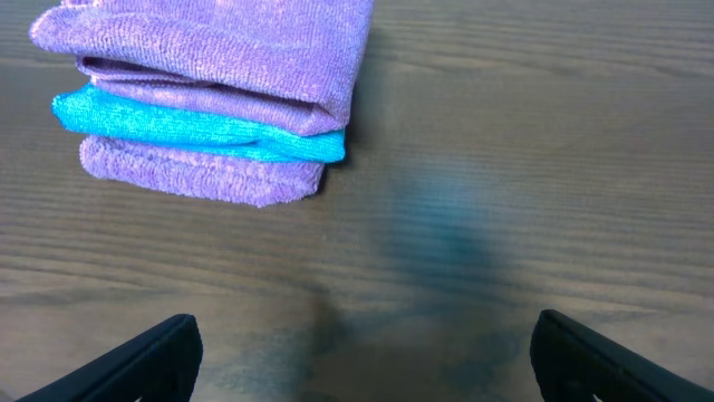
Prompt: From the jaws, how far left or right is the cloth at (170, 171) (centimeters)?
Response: Left 11.3 centimetres.

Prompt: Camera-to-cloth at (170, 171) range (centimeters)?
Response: 21.6 centimetres.

